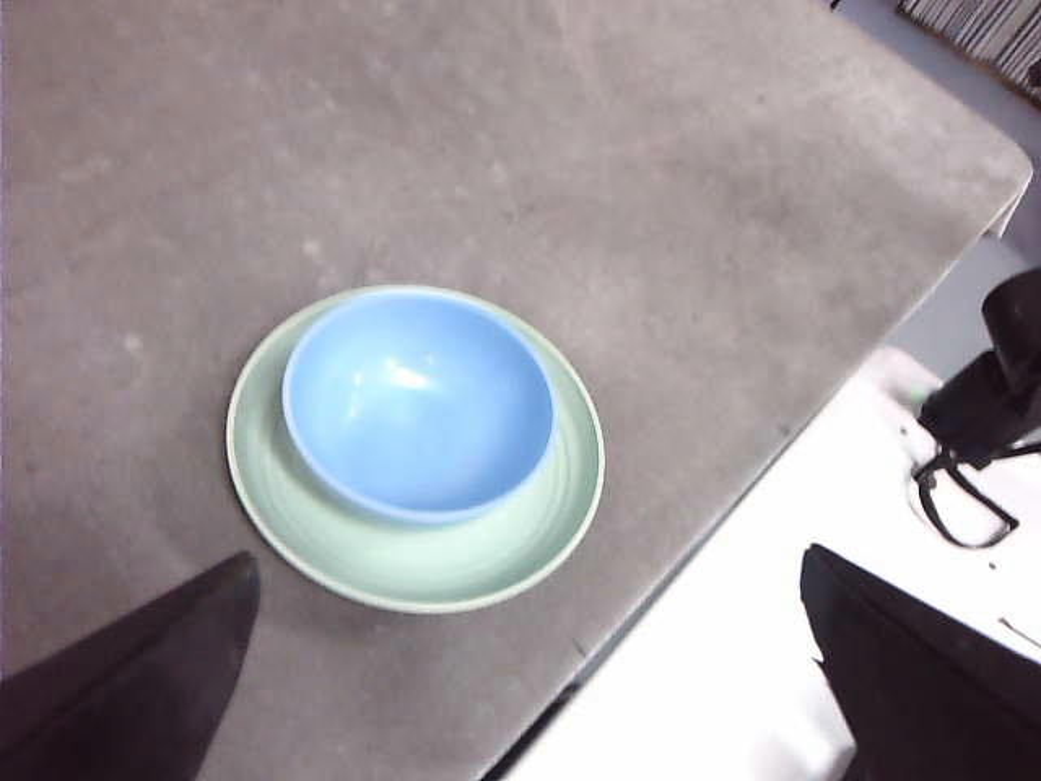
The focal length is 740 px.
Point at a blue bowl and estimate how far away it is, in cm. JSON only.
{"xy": [417, 399], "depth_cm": 43.2}
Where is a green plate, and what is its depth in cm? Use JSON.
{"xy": [467, 565], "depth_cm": 38.0}
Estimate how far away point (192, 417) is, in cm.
39.1
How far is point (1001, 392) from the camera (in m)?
0.474
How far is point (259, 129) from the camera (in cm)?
52.4
